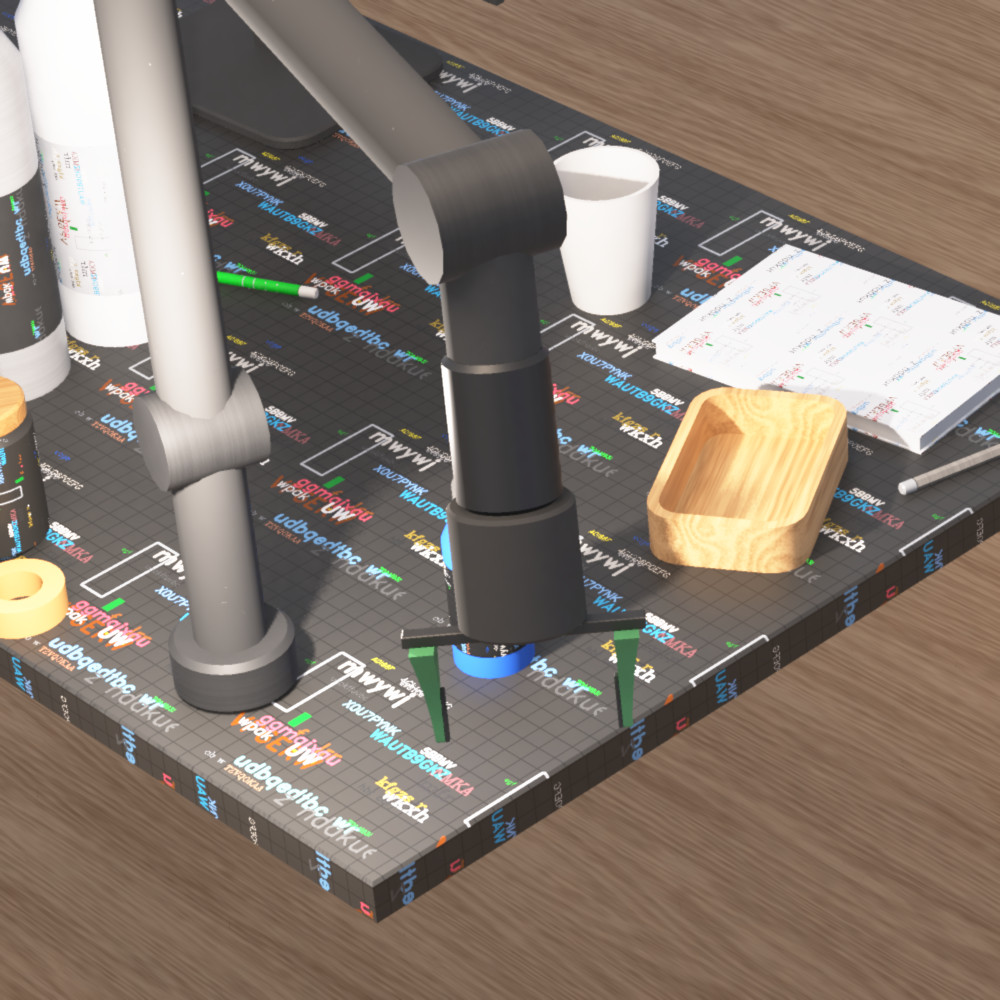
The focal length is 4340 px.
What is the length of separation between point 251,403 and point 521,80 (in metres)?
2.591

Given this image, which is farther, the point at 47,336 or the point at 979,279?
the point at 979,279

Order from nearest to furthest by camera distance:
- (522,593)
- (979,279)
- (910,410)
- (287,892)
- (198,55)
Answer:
(522,593) < (910,410) < (198,55) < (287,892) < (979,279)

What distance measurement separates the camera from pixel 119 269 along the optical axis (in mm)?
2910

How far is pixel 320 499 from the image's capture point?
9.073 feet

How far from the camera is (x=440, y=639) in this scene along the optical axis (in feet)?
6.795

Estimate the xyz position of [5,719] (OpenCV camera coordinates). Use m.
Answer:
(-0.464, 0.206, 4.068)

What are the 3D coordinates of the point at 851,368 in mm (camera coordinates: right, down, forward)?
(228, -85, 2817)

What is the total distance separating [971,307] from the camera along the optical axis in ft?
9.409

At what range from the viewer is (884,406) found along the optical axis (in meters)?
2.776

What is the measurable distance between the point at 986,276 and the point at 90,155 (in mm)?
1896

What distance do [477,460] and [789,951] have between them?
1735mm

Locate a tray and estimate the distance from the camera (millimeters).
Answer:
(748,480), 2737 millimeters

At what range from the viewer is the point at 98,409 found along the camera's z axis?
9.443ft

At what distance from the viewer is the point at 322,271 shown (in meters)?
3.005

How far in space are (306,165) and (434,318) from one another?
9.68 inches

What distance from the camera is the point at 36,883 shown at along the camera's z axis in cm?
385.6
